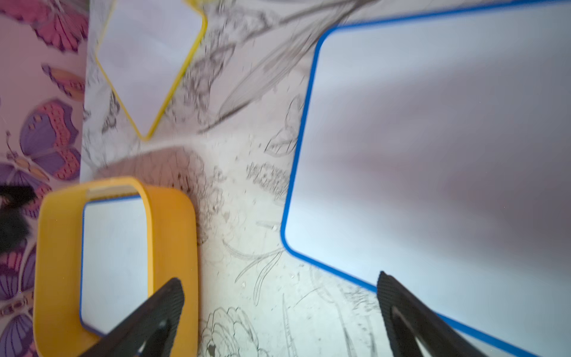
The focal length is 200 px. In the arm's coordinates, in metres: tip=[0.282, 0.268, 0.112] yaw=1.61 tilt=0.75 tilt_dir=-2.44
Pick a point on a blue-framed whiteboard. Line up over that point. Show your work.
Blue-framed whiteboard: pixel (429, 192)
Where the gripper would land: (337, 246)
Error right in the picture ≈ 0.071 m
Error up in the picture ≈ 0.045 m
Picture right, in the arm's axes = (cos(yaw), sin(yaw)) = (cos(1.61), sin(1.61)) = (-0.039, 0.999)
Picture up, in the arm's axes = (-sin(yaw), cos(yaw)) = (-0.999, -0.039)
Move = error right * picture right + error up * picture up = 0.071 * (-0.039, 0.999) + 0.045 * (-0.999, -0.039) = (-0.048, 0.069) m
New position = tip + move = (0.282, 0.268) + (-0.048, 0.069) = (0.234, 0.337) m
Length of the move = sqrt((-0.048)^2 + 0.069^2) = 0.084 m
Lined up before the move (within 0.02 m)? 0.084 >= 0.02, so no
